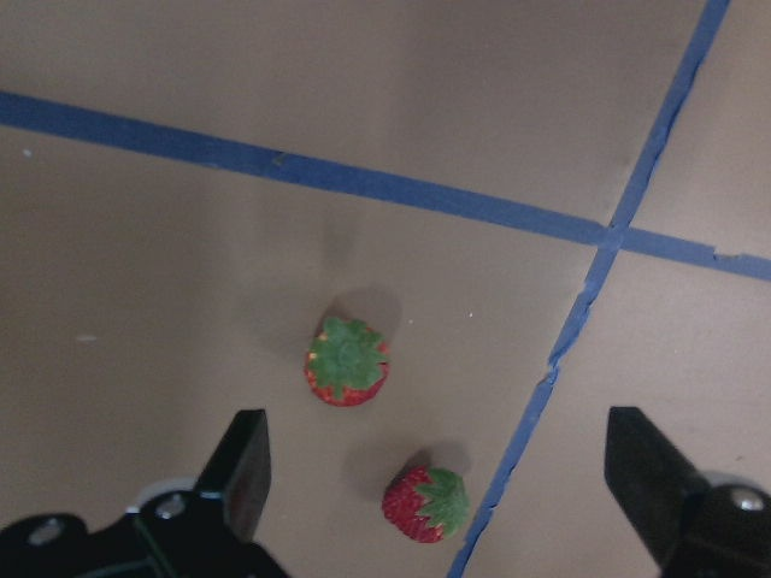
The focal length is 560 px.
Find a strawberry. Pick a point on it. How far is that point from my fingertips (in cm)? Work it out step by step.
Where the fingertips would meet: pixel (436, 423), depth ≈ 15.9 cm
Strawberry: pixel (427, 505), depth ≈ 23.8 cm
Ahead = object depth - fingertip depth = 23.8 - 15.9 = 7.9 cm
Right of the fingertips ≈ 0.2 cm
Down from the fingertips ≈ 5.4 cm
Total distance = sqrt(ahead^2 + right^2 + down^2) = sqrt(7.9^2 + 0.2^2 + 5.4^2) = 9.6 cm
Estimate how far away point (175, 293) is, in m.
0.195
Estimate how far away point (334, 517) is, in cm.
26.1
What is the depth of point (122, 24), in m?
0.158
